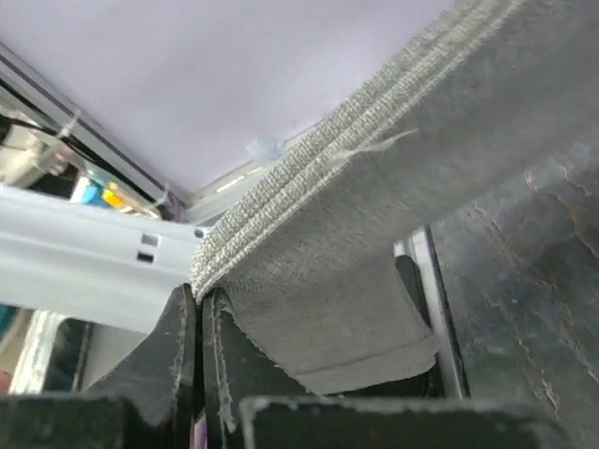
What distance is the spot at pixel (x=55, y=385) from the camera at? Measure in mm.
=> Roughly 605 millimetres.
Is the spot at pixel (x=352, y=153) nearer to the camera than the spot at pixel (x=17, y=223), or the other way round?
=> The spot at pixel (x=352, y=153).
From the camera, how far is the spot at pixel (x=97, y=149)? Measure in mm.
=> Roughly 586 millimetres.
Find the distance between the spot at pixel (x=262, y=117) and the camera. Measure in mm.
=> Roughly 585 millimetres.
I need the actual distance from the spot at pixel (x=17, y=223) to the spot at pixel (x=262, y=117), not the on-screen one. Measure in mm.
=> Roughly 374 millimetres.
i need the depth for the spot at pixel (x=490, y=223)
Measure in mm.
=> Roughly 410 millimetres.
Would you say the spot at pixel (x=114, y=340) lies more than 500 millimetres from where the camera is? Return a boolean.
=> True
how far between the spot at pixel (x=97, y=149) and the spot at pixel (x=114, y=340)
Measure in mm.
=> Roughly 223 millimetres.
